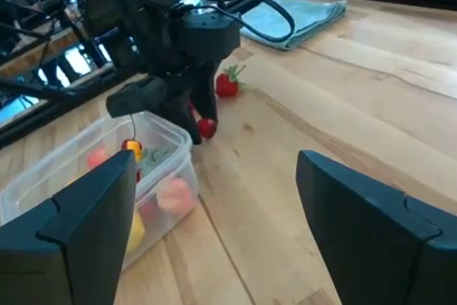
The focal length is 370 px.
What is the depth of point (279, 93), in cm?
43.6
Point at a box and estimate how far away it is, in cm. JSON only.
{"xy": [164, 184], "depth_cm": 29.4}
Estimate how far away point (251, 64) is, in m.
0.536
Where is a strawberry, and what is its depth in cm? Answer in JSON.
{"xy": [229, 84], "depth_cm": 47.2}
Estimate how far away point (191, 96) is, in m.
0.430
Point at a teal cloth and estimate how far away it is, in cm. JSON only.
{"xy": [316, 15], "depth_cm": 55.5}
